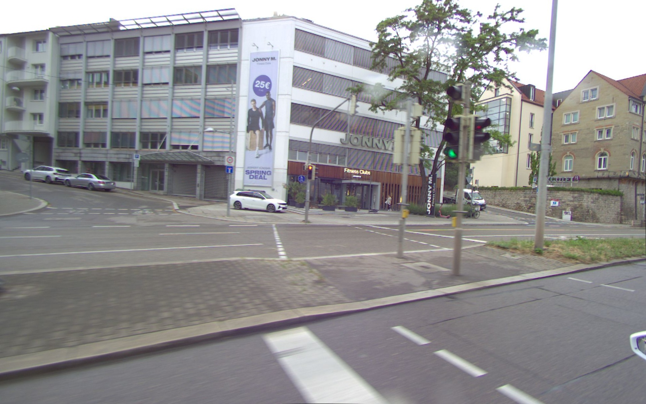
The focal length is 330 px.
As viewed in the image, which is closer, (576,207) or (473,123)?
(473,123)

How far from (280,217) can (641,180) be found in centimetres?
5389

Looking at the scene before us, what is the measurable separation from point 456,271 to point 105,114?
41479mm

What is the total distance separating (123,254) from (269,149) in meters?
24.2

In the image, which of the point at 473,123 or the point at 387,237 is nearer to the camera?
the point at 473,123

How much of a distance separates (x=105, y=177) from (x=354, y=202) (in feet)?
76.7

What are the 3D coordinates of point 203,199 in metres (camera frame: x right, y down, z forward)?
(-11.08, -0.40, 30.07)

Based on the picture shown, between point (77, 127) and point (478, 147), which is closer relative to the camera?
point (478, 147)

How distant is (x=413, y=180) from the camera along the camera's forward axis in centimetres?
3778

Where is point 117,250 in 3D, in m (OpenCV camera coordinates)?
(-5.03, 1.08, 8.01)

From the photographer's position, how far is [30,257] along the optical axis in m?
7.06

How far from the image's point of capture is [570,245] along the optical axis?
1047cm

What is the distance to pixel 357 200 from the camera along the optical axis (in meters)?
30.5

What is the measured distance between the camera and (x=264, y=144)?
3109 centimetres

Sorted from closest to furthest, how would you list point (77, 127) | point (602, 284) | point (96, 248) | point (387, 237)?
point (602, 284), point (96, 248), point (387, 237), point (77, 127)

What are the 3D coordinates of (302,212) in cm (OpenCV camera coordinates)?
(-173, 56, 2468)

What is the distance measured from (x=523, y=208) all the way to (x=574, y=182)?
13353 mm

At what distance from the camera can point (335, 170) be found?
33216 mm

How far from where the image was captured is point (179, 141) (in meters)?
34.0

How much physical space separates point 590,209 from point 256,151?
4077cm

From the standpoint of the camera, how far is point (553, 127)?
5122 centimetres

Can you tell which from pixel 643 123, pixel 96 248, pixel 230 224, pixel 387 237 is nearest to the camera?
pixel 96 248

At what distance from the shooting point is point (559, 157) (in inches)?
2002
